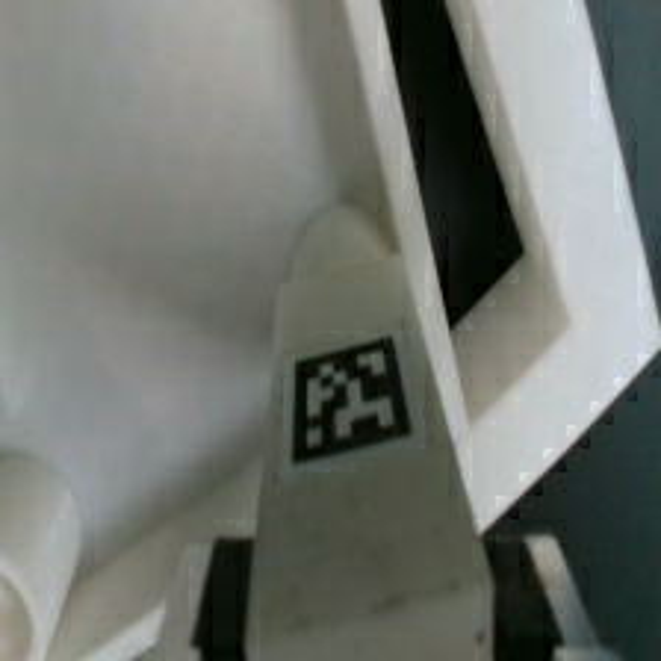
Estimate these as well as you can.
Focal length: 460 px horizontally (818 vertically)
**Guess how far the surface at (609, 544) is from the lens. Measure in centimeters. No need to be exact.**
18 centimeters or so.

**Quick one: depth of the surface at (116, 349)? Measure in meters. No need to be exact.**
Somewhere near 0.15 meters.

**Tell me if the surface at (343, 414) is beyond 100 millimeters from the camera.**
No.

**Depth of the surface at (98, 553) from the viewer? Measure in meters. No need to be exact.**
Roughly 0.15 meters from the viewpoint.

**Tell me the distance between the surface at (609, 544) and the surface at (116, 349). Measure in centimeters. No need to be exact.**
The distance is about 18 centimeters.

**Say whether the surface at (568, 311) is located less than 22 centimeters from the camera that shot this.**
Yes.

